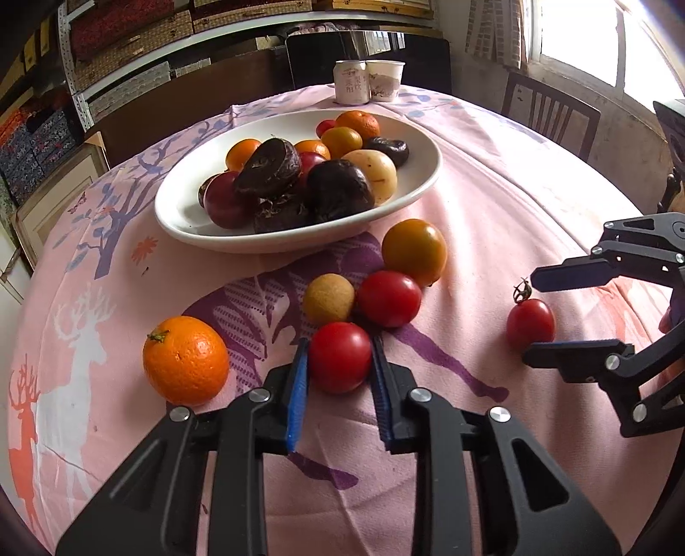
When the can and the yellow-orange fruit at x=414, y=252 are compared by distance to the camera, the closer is the yellow-orange fruit.
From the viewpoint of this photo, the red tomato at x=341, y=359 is ten centimetres away.
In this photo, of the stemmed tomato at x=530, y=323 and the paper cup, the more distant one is the paper cup.
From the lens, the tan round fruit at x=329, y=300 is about thirteen centimetres away.
